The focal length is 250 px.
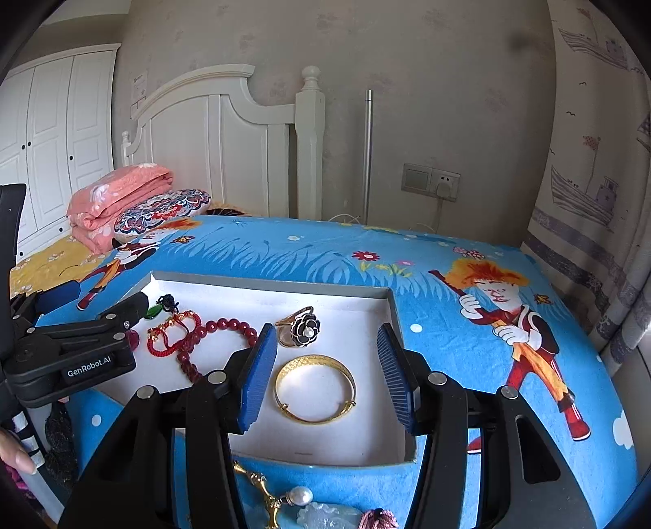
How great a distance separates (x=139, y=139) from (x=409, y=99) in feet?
5.057

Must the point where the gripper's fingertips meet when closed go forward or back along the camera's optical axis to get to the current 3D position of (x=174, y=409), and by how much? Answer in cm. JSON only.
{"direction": "back", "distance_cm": 6.7}

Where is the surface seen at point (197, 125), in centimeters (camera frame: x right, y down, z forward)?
(-57.3, -63.6, 86.8)

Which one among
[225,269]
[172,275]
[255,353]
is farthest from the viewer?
[225,269]

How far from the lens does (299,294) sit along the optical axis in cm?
25.8

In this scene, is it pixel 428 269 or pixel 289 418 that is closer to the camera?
pixel 289 418

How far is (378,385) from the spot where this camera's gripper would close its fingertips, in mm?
85

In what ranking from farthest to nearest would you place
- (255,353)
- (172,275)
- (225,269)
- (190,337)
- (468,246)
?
(468,246), (225,269), (172,275), (190,337), (255,353)

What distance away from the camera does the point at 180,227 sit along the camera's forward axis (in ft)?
1.522

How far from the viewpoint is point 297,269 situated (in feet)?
1.109

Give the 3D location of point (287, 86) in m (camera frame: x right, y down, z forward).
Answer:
(-0.142, -0.643, 0.706)

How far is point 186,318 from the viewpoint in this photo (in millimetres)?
232

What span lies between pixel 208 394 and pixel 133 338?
20.3 cm

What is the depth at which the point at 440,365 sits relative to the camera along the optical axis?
0.199 metres

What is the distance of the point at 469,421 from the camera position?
0.061m

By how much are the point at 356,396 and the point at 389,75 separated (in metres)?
0.807

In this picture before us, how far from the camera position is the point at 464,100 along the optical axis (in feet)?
1.717

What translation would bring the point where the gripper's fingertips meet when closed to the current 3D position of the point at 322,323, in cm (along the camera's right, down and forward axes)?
(-0.6, 1.6, 11.2)

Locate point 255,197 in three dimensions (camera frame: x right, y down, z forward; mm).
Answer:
(-276, -276, 914)

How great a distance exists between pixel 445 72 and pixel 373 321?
739 millimetres

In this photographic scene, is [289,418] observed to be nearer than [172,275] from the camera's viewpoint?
Yes

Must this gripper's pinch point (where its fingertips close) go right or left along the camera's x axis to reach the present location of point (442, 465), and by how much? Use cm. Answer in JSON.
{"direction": "right", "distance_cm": 2.6}

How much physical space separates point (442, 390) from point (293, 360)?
14.2cm

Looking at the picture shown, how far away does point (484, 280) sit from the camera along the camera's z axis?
0.321m

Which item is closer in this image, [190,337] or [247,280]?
[190,337]

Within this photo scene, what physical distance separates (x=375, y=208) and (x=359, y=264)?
493 mm

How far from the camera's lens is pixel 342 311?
25.4cm
